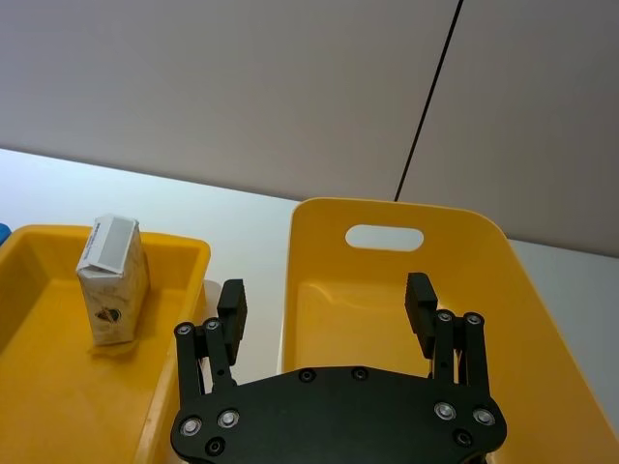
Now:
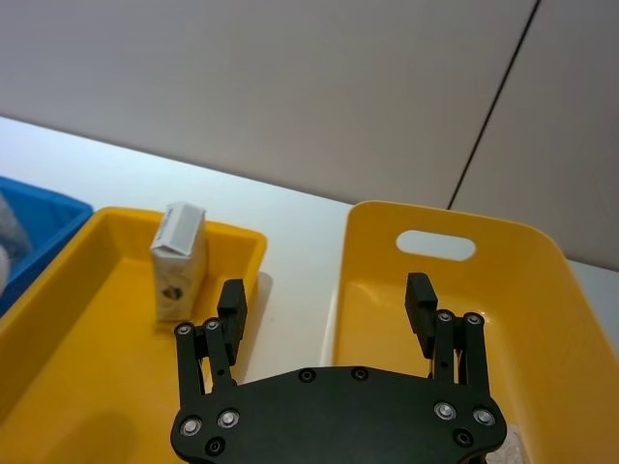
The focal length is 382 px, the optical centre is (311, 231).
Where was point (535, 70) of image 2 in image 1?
[468, 57]
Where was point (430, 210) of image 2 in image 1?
[378, 203]
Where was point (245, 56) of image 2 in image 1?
[173, 52]
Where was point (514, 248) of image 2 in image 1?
[460, 235]
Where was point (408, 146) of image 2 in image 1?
[351, 139]
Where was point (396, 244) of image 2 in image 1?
[345, 240]
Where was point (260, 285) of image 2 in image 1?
[207, 295]
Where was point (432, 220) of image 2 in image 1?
[380, 214]
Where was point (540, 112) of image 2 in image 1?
[475, 99]
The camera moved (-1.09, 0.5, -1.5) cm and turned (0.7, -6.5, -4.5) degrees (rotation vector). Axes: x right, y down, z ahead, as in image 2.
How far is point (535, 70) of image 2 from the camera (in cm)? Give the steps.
Same point in image 1: (468, 57)
Lens distortion: small
Without the rotation = (468, 57) rotated by (-0.7, 6.5, 4.5) degrees = (534, 68)
Parallax in y = 68 - 70 = -2 px, too small to triangulate
Depth by eye ~ 39.7 cm
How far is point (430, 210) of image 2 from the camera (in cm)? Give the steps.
Same point in image 1: (378, 203)
Lens distortion: small
Without the rotation = (378, 203) rotated by (-0.7, 6.5, 4.5) degrees = (426, 214)
Parallax in x = 426 - 430 = -4 px, too small to triangulate
Depth by eye ~ 37.2 cm
